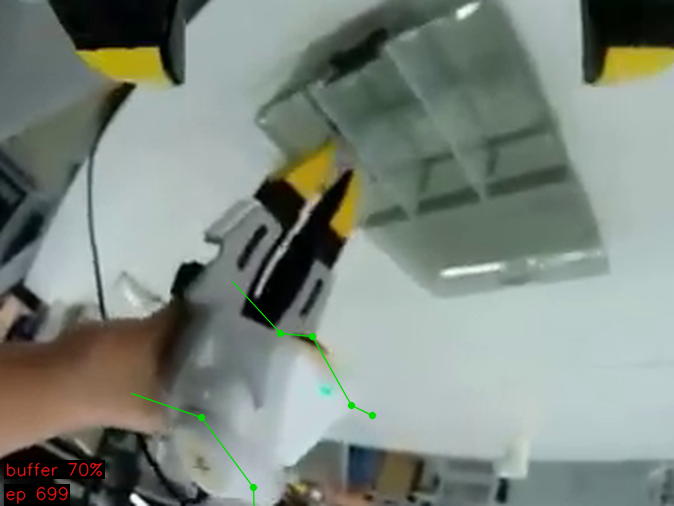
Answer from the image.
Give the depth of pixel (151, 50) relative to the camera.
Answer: The depth is 8.7 cm.
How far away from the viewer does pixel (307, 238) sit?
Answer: Its depth is about 25.7 cm.
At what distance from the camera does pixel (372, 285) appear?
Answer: Roughly 46.5 cm from the viewpoint.
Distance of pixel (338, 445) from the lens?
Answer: Approximately 151.4 cm.
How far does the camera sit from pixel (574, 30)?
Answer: It's roughly 18.1 cm from the lens.
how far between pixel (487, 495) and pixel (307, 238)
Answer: Looks like 296.0 cm.
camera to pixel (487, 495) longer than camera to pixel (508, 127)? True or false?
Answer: True
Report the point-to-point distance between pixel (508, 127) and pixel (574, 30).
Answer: Close to 8.1 cm.
